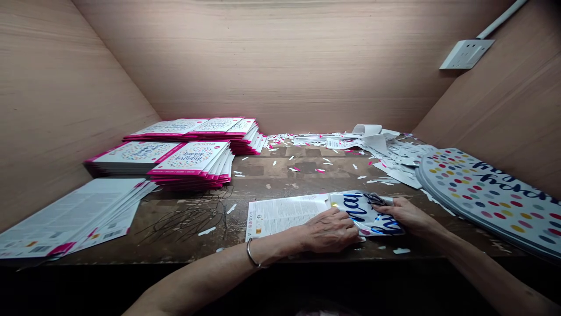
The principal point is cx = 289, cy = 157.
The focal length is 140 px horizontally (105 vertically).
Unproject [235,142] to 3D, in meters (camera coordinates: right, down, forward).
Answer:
(-0.190, -0.069, 0.486)

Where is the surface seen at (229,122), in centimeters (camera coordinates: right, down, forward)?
(-22.6, -17.4, 52.2)

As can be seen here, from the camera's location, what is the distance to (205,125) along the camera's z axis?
51.1 cm

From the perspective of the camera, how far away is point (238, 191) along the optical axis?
377mm

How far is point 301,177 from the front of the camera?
425mm

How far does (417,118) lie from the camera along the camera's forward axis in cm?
63.8

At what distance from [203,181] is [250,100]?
440 millimetres

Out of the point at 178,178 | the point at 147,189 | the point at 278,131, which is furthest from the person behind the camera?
the point at 278,131

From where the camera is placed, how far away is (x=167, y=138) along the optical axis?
0.454 m

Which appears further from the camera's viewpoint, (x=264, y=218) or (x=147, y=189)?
(x=147, y=189)

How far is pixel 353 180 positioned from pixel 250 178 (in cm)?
31.2

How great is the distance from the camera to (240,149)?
0.507 meters

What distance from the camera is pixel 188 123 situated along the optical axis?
0.521m

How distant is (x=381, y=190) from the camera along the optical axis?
1.250ft

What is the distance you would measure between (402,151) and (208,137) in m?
0.731

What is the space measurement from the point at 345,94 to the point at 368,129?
211 millimetres

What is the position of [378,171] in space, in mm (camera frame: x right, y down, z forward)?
(291, 63, 450)

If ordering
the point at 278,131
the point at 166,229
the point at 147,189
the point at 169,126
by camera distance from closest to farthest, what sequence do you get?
1. the point at 166,229
2. the point at 147,189
3. the point at 169,126
4. the point at 278,131

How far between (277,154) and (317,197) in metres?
0.271

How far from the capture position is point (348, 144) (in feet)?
1.957

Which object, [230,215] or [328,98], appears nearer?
[230,215]

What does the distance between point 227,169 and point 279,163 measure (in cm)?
16.8

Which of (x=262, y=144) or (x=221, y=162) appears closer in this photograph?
(x=221, y=162)
